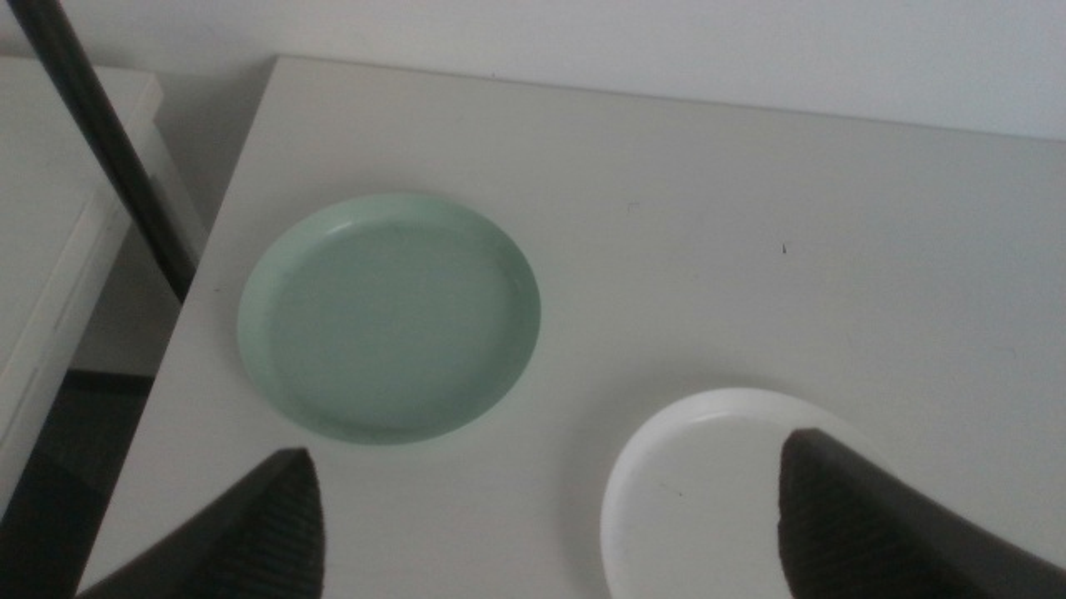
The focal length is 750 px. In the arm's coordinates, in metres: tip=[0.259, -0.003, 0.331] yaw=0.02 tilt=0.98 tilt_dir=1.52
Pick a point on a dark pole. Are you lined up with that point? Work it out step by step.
Dark pole: at (107, 142)
Going straight down, the gripper lands: below the image
Gap right in the image ~ -0.207 m
Gap up in the image ~ 0.258 m
Image right, in the arm's axes = (cos(yaw), sin(yaw)) = (cos(0.02), sin(0.02)) = (1.000, 0.020)
Image up, in the arm's axes = (-sin(yaw), cos(yaw)) = (-0.020, 1.000)
Move = gap right * image right + gap up * image up = -0.207 * (1.000, 0.020) + 0.258 * (-0.020, 1.000) = (-0.212, 0.254) m
Target = tip + move = (0.259, -0.003) + (-0.212, 0.254) = (0.047, 0.251) m
Distance to move = sqrt((-0.212)**2 + 0.254**2) = 0.331 m
Lined up (within 0.02 m)? 0.331 >= 0.02, so no
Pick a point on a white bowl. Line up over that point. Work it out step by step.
White bowl: at (732, 490)
Going straight down, the gripper lands: below the image
Gap right in the image ~ 0.138 m
Gap up in the image ~ 0.108 m
Image right, in the arm's axes = (cos(yaw), sin(yaw)) = (cos(0.02), sin(0.02)) = (1.000, 0.020)
Image up, in the arm's axes = (-sin(yaw), cos(yaw)) = (-0.020, 1.000)
Move = gap right * image right + gap up * image up = 0.138 * (1.000, 0.020) + 0.108 * (-0.020, 1.000) = (0.136, 0.111) m
Target = tip + move = (0.259, -0.003) + (0.136, 0.111) = (0.395, 0.108) m
Distance to move = sqrt(0.136**2 + 0.111**2) = 0.176 m
Already lined up (within 0.02 m)? 0.176 >= 0.02, so no
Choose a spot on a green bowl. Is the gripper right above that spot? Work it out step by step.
Green bowl: at (388, 316)
Going straight down, the gripper lands: below the image
Gap right in the image ~ -0.069 m
Gap up in the image ~ 0.224 m
Image right, in the arm's axes = (cos(yaw), sin(yaw)) = (cos(0.02), sin(0.02)) = (1.000, 0.020)
Image up, in the arm's axes = (-sin(yaw), cos(yaw)) = (-0.020, 1.000)
Move = gap right * image right + gap up * image up = -0.069 * (1.000, 0.020) + 0.224 * (-0.020, 1.000) = (-0.073, 0.223) m
Target = tip + move = (0.259, -0.003) + (-0.073, 0.223) = (0.186, 0.220) m
Distance to move = sqrt((-0.073)**2 + 0.223**2) = 0.235 m
Lined up (within 0.02 m)? 0.235 >= 0.02, so no
